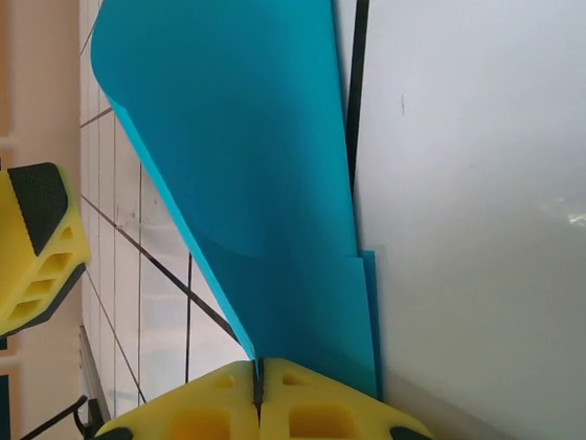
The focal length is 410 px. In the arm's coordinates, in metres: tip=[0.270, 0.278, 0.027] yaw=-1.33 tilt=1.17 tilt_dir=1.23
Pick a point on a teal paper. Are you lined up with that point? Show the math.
Teal paper: pixel (220, 80)
Where the gripper would land, going straight down: (320, 373)
Error right in the picture ≈ 0.006 m (measured parallel to the ground, though from here the point appears left of the landing spot)
Error up in the picture ≈ 0.066 m
Picture right, in the arm's axes = (cos(yaw), sin(yaw)) = (cos(-1.33), sin(-1.33)) = (0.238, -0.971)
Picture up, in the arm's axes = (-sin(yaw), cos(yaw)) = (0.971, 0.238)
Move = error right × picture right + error up × picture up = 0.006 × (0.238, -0.971) + 0.066 × (0.971, 0.238) = (0.066, 0.010) m
New position = tip + move = (0.270, 0.278) + (0.066, 0.010) = (0.336, 0.288) m
Length of the move = √(0.066² + 0.010²) = 0.067 m
Lined up (within 0.02 m)? 0.067 ≥ 0.02, so no
